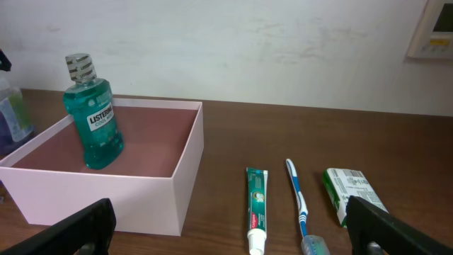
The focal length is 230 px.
Prompt: Direction check: does moving the toothpaste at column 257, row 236 to the teal Listerine mouthwash bottle mean going left or right in the image?
Response: Left

Prompt: In image coordinates, must the teal Listerine mouthwash bottle move up or down to reach the toothpaste?
Response: Down

